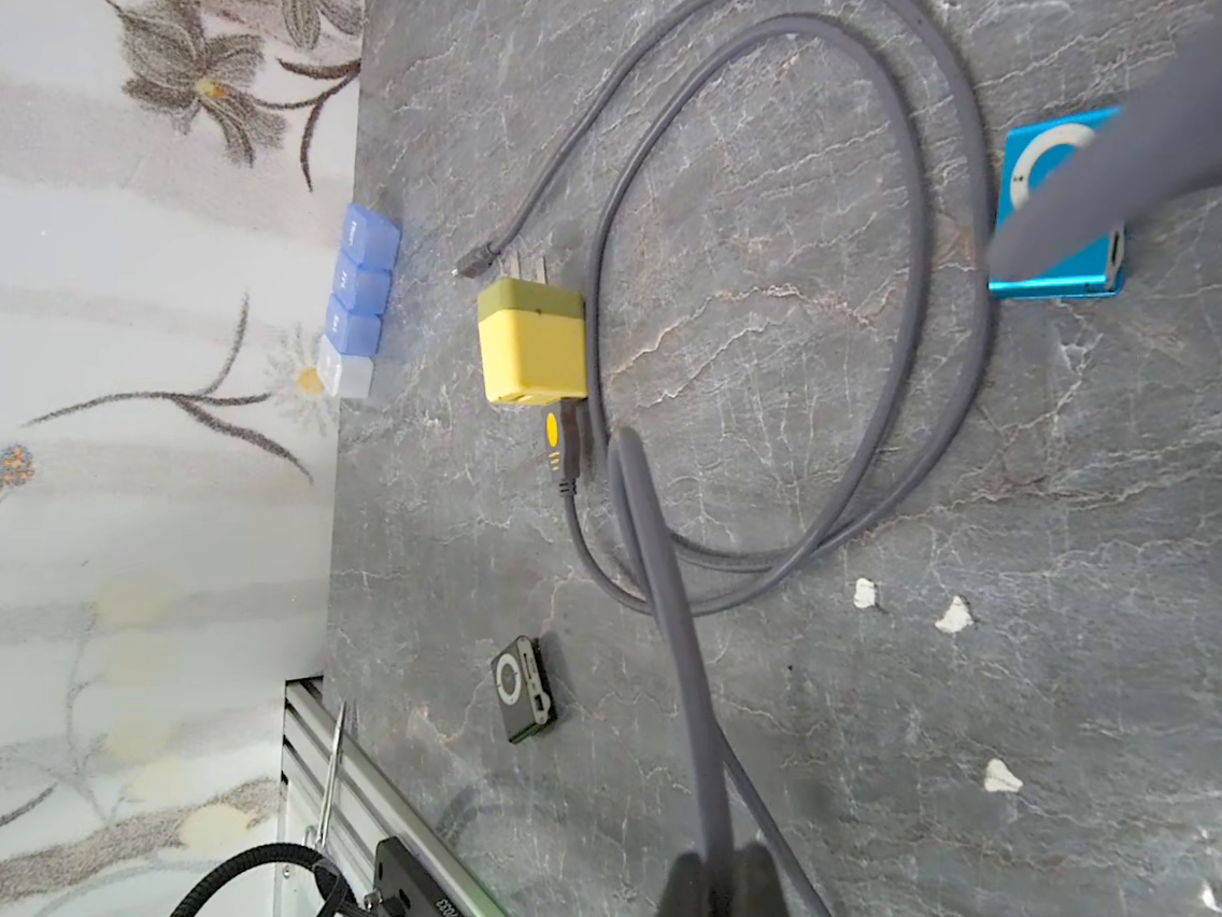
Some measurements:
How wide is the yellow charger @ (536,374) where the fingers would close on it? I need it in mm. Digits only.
44
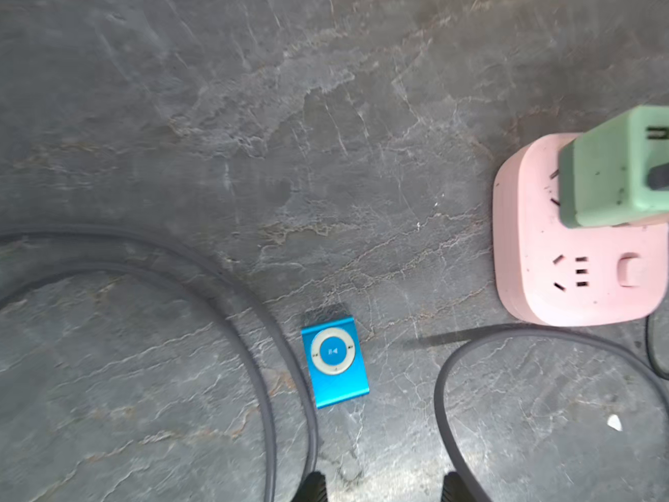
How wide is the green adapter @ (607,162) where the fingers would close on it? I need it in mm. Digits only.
45
